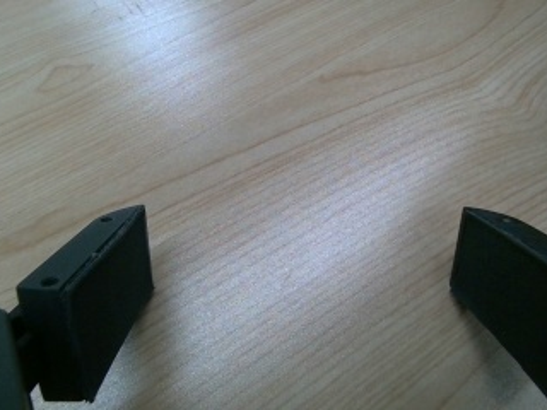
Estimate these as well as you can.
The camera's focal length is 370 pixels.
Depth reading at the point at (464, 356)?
Roughly 9.2 cm.
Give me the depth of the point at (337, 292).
Roughly 10.0 cm.
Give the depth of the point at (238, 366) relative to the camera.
Roughly 9.1 cm.
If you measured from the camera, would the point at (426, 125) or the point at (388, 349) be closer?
The point at (388, 349).
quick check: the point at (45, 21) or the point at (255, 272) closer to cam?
The point at (255, 272).
